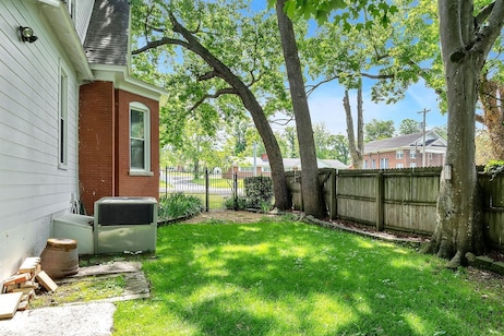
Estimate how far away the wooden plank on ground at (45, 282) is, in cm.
420.7
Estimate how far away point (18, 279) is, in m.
3.81
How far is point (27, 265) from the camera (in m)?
4.19
